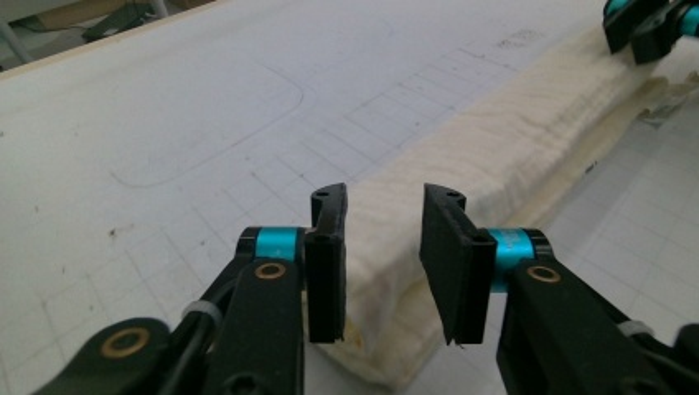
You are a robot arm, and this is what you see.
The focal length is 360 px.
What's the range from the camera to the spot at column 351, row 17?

37.0 cm

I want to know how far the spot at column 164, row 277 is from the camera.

17.4 cm

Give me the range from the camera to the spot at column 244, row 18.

37.8 cm

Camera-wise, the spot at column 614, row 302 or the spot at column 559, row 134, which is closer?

the spot at column 614, row 302

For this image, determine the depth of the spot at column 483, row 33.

33.5 cm

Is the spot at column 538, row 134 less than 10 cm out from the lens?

no

